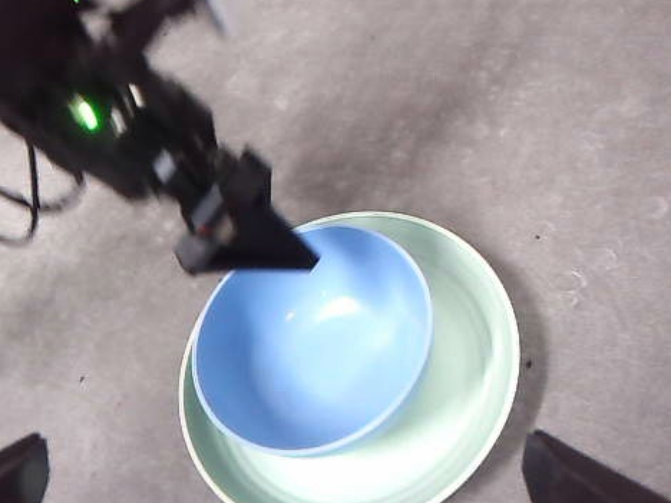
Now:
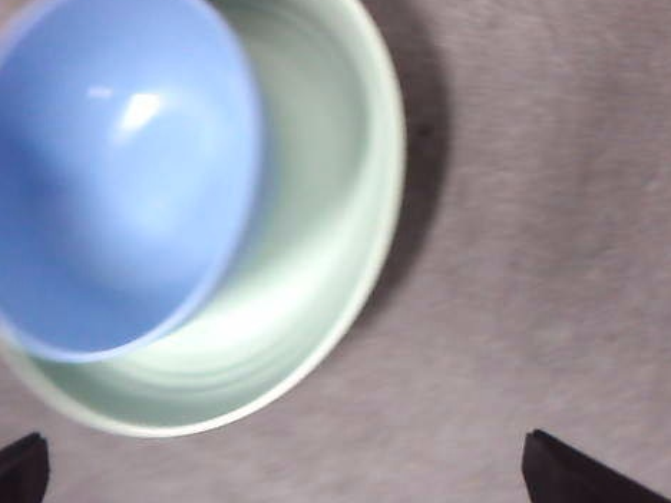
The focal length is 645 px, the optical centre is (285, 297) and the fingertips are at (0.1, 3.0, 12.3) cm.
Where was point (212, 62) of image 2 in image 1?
[404, 293]
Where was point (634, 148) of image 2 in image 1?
out of view
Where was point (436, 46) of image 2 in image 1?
[540, 313]
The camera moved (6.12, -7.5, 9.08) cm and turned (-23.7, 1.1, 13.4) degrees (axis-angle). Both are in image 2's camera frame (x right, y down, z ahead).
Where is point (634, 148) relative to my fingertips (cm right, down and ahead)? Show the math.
In image 1: out of view, so can't triangulate
Depth by eye ≈ 21.3 cm
Right of the camera = (x - centre x) · depth / focal length = (634 - 285) · 21.3 / 645 = 11.5 cm
Down from the camera = (y - centre y) · depth / focal length = (148 - 297) · 21.3 / 645 = -4.9 cm
Offset = (right, down, depth) - fingertips = (11.5, -4.9, 21.3) - (0.1, 3.0, 12.3) = (11.4, -7.9, 9.0) cm
Between the fingers? no
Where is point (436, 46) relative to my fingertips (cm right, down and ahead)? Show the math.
In image 1: (540, 313)
Lens distortion: small
Without the rotation = (540, 313) rotated by (23.7, -1.1, -13.4) degrees = (514, -31)
Parallax in x = 514 - 436 = 78 px
Pixels from centre = 514 - 285 = 229 px
Depth = (focal length · move right - pixels from centre · move ahead) / parallax = (645 · 6.12 - 229 · 9.08) / 78 = (3947.4 - 2079.32) / 78 = 1868.08 / 78 = 23.9 cm
Right of the camera = (x - centre x) · depth / focal length = (436 - 285) · 23.9 / 645 = 5.6 cm
Down from the camera = (y - centre y) · depth / focal length = (46 - 297) · 23.9 / 645 = -9.3 cm
Offset = (right, down, depth) - fingertips = (5.6, -9.3, 23.9) - (0.1, 3.0, 12.3) = (5.5, -12.3, 11.6) cm
Between the fingers? no
